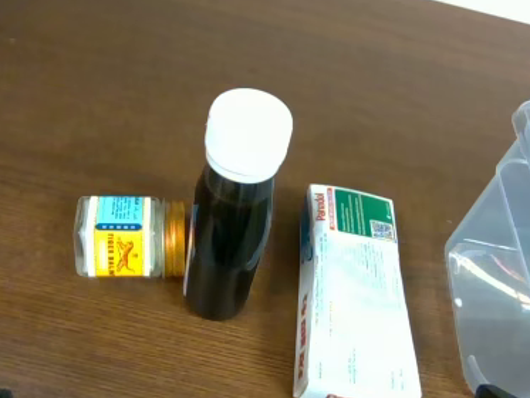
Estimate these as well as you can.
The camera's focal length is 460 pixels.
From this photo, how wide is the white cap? The white cap: about 2.9 centimetres.
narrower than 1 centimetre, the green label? No.
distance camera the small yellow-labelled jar Approximately 21.1 centimetres.
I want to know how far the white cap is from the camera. Somewhere near 16.0 centimetres.
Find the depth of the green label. The camera is 26.0 centimetres from the green label.
